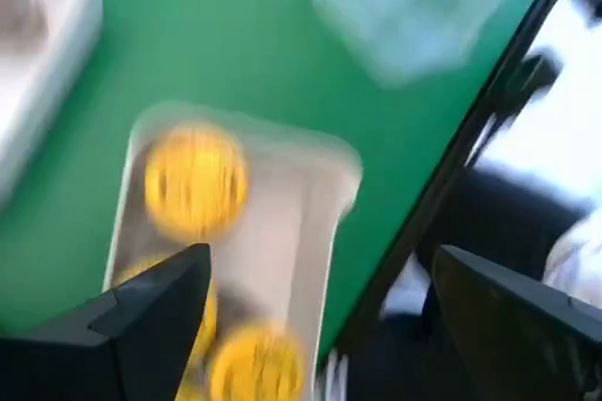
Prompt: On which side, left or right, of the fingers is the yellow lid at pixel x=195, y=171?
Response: Left

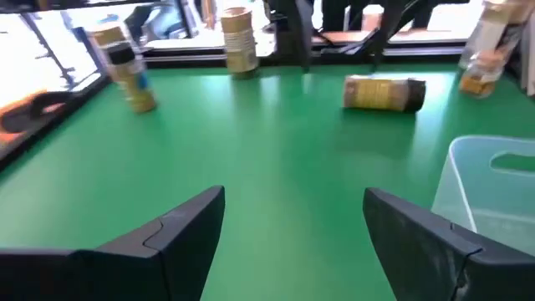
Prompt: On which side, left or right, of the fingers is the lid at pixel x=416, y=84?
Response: Right

